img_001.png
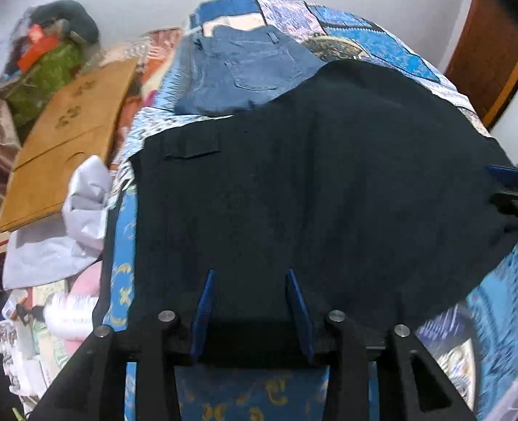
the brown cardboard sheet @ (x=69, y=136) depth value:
315 mm
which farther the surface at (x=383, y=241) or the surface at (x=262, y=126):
The surface at (x=262, y=126)
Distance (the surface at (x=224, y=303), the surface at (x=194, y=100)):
250 mm
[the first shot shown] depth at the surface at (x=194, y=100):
255 mm
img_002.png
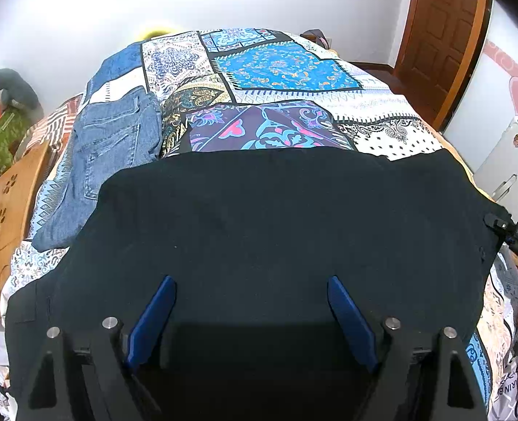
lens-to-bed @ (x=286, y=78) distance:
368 mm
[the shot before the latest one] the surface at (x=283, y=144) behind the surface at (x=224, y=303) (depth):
52 mm
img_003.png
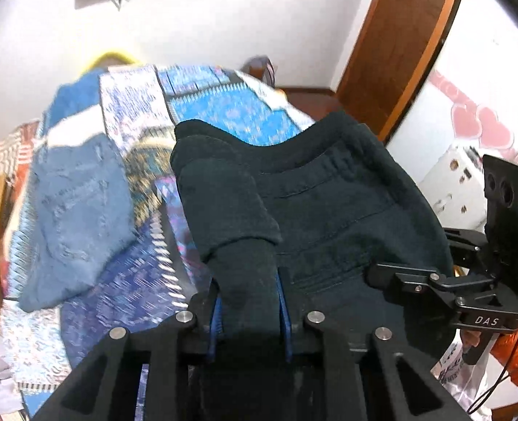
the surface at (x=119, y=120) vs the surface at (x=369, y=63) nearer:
The surface at (x=119, y=120)
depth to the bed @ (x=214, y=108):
488 mm
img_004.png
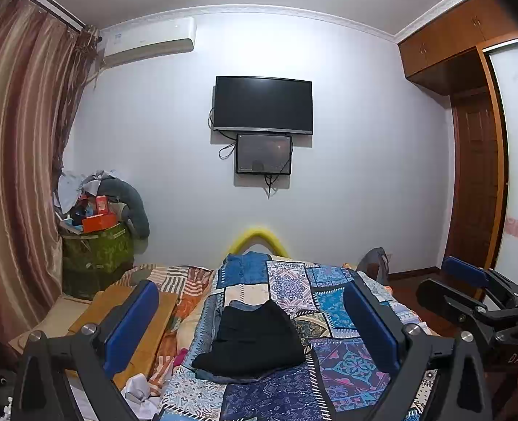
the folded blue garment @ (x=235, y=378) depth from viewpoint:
399 mm
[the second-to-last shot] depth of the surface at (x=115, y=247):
233 mm
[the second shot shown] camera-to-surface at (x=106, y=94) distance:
397 mm
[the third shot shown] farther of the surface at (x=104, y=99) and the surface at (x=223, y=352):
The surface at (x=104, y=99)
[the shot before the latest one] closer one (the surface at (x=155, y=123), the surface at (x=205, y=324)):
The surface at (x=205, y=324)
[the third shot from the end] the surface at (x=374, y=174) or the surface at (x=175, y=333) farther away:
The surface at (x=374, y=174)
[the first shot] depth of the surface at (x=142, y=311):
102 mm
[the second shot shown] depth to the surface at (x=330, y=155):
175 mm
